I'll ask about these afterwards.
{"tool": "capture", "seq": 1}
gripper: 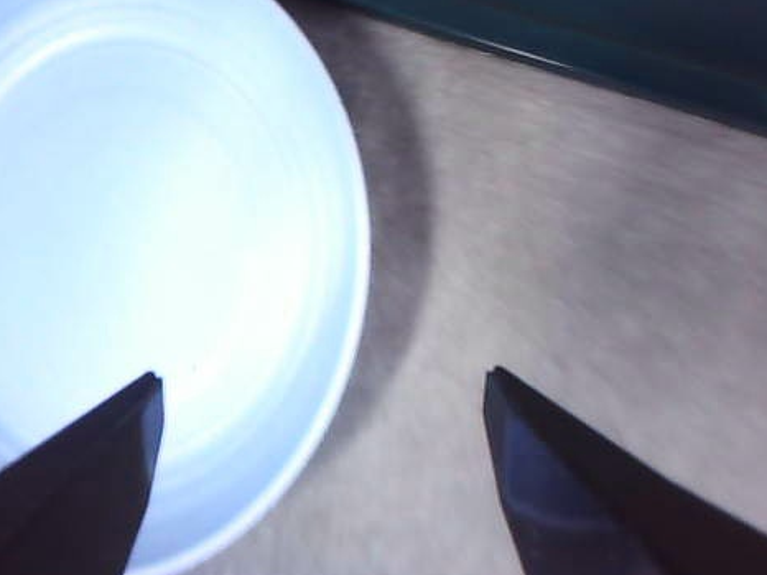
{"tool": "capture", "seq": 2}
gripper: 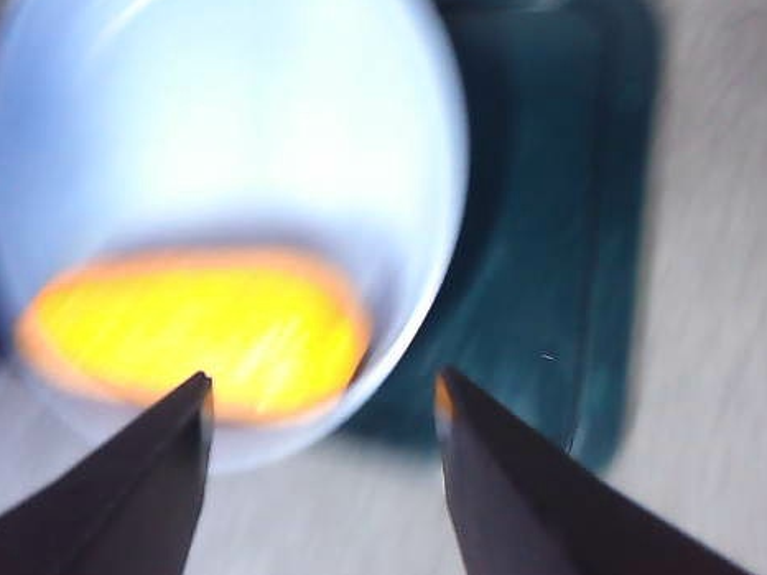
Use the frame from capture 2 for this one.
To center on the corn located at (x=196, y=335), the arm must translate left.
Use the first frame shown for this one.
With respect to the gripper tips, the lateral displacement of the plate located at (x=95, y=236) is 7.9 cm to the left.
